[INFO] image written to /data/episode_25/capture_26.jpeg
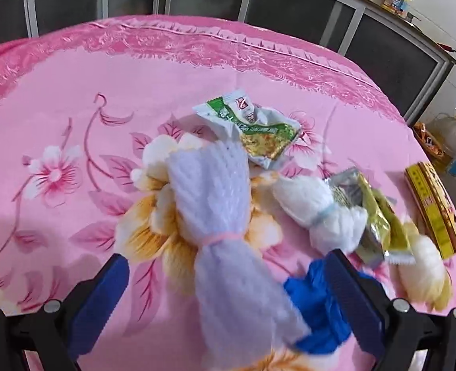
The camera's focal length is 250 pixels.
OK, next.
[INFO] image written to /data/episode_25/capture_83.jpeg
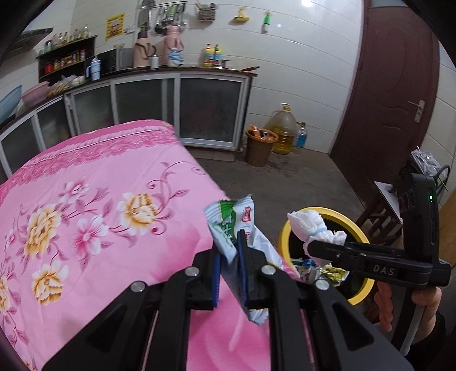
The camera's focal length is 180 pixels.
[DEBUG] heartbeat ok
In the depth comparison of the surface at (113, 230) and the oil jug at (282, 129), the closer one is the surface at (113, 230).
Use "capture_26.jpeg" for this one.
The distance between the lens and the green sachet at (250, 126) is 0.21 meters.
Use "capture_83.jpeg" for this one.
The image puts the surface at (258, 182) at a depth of 1.30 meters.
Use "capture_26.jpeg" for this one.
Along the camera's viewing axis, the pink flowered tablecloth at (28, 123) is 0.19 meters out.
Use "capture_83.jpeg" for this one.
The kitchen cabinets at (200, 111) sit 1.19 meters from the camera.
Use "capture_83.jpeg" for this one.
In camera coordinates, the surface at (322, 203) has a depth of 1.21 meters.
